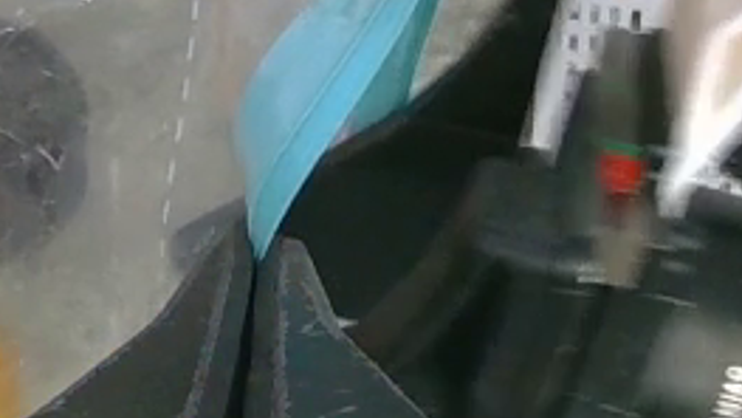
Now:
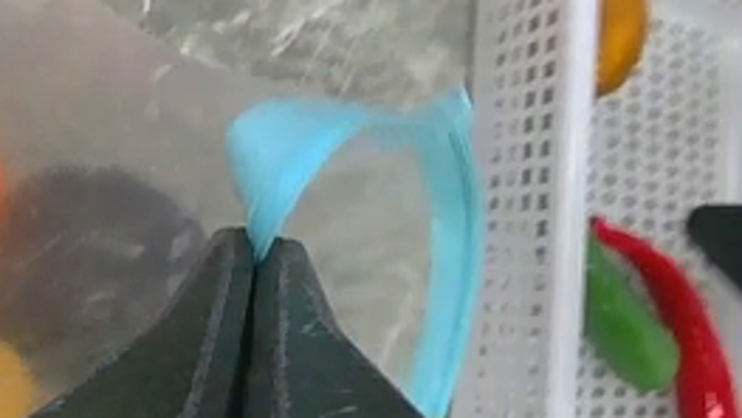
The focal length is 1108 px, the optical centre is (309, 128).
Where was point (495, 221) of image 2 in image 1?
[578, 8]
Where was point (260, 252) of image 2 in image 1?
on the gripper
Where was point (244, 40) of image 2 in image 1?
out of view
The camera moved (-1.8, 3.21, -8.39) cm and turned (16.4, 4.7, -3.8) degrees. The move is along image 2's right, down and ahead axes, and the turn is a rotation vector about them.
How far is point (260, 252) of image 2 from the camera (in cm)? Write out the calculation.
Same point in image 1: it moves with the camera, so can't triangulate
Depth by eye ≈ 13.8 cm
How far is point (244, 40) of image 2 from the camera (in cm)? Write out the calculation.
Same point in image 1: out of view, so can't triangulate
Depth by eye ≈ 44.8 cm
